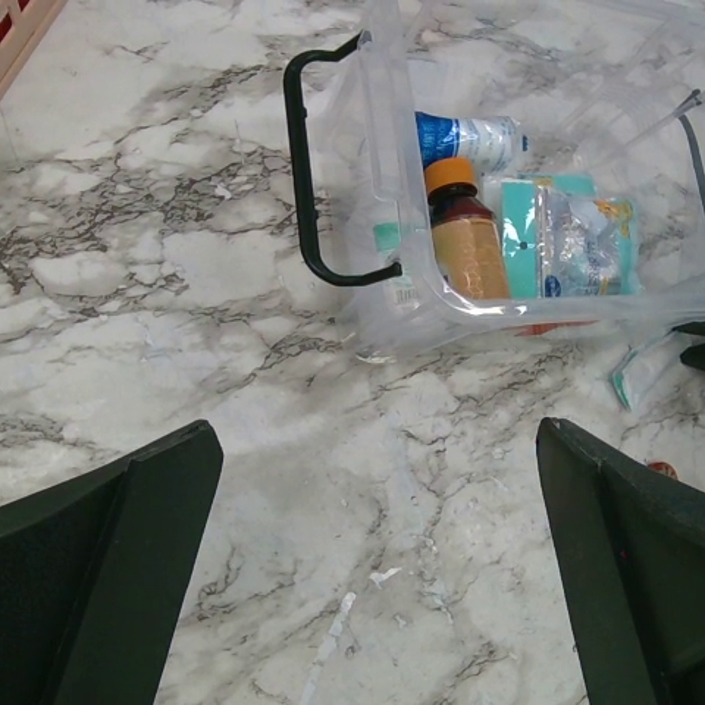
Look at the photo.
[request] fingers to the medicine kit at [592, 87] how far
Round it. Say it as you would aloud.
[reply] forty centimetres
